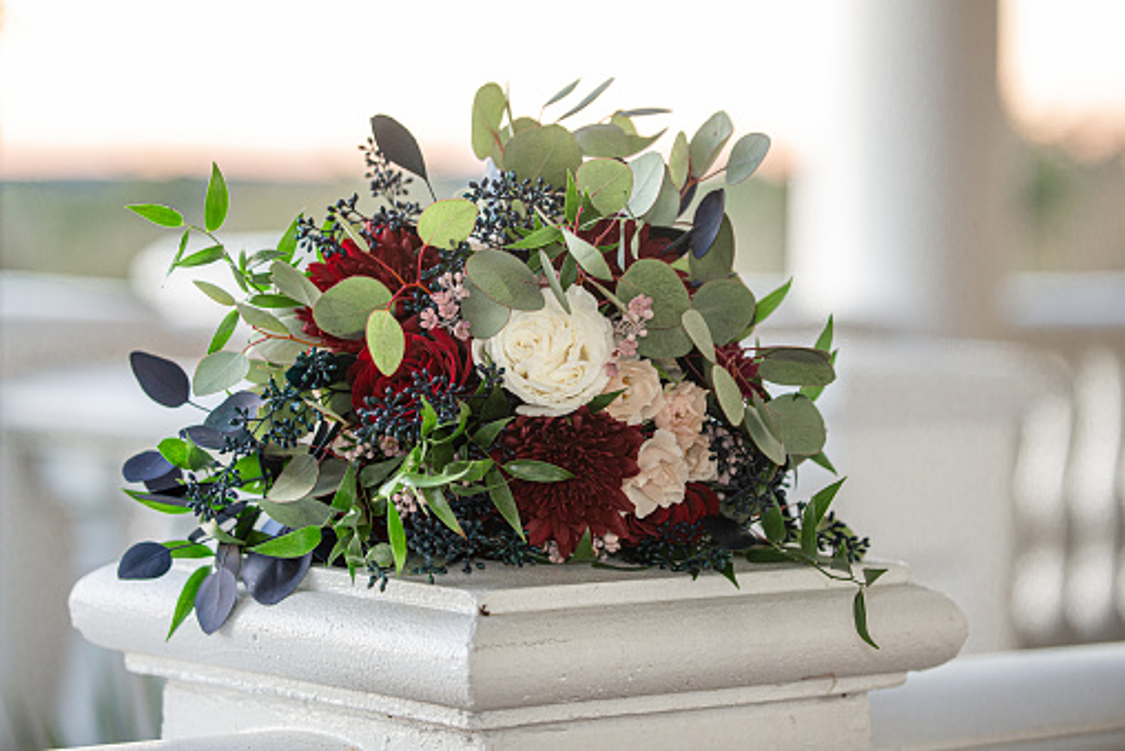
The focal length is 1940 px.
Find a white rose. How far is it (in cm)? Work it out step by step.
Pixel: (552, 353)
Edge pixels: (506, 379), (610, 324)
Span in pixels = √((610 - 506)² + (379 - 324)²) = 118 px
Real span ≈ 6.3 cm
Distance from the camera = focal length × real span / span in pixels = 1940 × 6.3 / 118 = 103.6 cm
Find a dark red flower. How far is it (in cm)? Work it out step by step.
Pixel: (590, 479)
Edge pixels: (563, 557), (585, 408)
Span in pixels = √((585 - 563)² + (557 - 408)²) = 151 px
Real span ≈ 8.1 cm
Distance from the camera = focal length × real span / span in pixels = 1940 × 8.1 / 151 = 104.1 cm
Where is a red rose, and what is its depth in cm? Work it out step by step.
Pixel: (413, 366)
Edge pixels: (353, 386), (466, 351)
Span in pixels = √((466 - 353)² + (386 - 351)²) = 118 px
Real span ≈ 6.4 cm
Distance from the camera = focal length × real span / span in pixels = 1940 × 6.4 / 118 = 105.2 cm
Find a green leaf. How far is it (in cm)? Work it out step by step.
Pixel: (663, 306)
Edge pixels: (645, 260), (674, 355)
Span in pixels = √((674 - 645)² + (355 - 260)²) = 99 px
Real span ≈ 5.4 cm
Distance from the camera = focal length × real span / span in pixels = 1940 × 5.4 / 99 = 105.8 cm
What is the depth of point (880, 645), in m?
1.074
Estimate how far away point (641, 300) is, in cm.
105.2
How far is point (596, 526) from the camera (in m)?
1.050
